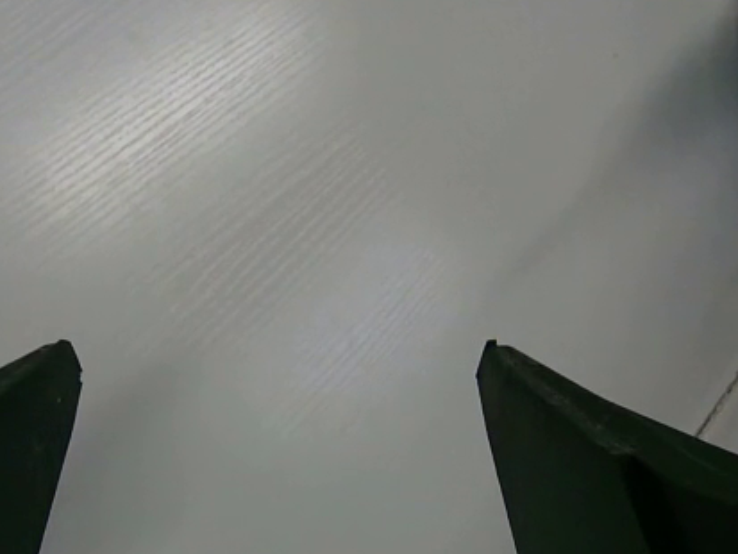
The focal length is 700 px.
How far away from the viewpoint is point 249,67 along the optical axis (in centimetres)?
31.8

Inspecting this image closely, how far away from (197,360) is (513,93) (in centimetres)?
22.8

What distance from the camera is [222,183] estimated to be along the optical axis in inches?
12.30

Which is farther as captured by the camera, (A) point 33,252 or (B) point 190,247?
(B) point 190,247

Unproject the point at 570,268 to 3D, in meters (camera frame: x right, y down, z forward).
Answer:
(0.117, -0.005, 0.421)

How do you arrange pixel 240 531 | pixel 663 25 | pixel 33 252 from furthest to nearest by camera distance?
1. pixel 663 25
2. pixel 240 531
3. pixel 33 252

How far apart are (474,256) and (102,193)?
19.7cm

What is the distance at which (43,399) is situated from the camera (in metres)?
0.128

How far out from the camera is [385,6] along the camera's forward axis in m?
0.354

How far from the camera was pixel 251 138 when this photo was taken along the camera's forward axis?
0.319 metres

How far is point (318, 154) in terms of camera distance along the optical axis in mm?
337

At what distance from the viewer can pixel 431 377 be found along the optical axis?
0.372m

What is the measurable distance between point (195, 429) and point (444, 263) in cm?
15.4

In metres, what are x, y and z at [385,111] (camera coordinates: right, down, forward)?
(0.007, -0.083, 0.355)

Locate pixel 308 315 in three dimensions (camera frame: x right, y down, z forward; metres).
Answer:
(-0.030, 0.018, 0.335)

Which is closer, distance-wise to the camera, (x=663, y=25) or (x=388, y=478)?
(x=388, y=478)

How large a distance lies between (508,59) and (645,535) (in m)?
0.351

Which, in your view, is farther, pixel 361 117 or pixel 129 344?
pixel 361 117

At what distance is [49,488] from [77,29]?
21.6cm

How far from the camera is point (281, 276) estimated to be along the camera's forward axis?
0.328m

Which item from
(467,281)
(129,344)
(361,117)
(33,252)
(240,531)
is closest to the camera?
(33,252)

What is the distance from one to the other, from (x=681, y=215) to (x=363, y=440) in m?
0.266

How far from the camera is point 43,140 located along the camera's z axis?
0.273 m
